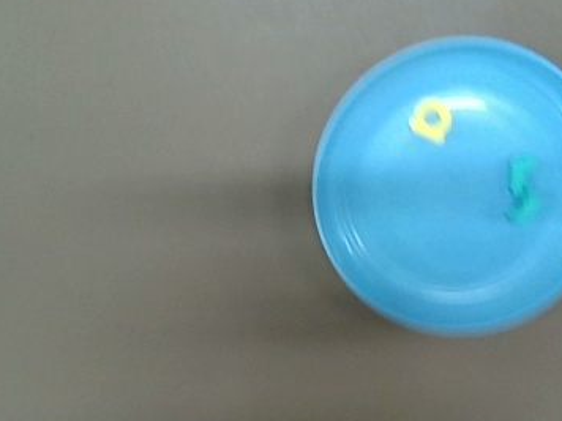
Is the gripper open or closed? Can't tell, gripper not visible
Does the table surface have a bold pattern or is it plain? Plain, no bold pattern
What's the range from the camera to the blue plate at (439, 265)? 16.6 inches.
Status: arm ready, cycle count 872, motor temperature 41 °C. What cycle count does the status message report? The reported cycle count is 872.
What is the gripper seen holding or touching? Nothing visible, no gripper in view
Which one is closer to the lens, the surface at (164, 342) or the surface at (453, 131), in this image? The surface at (453, 131).
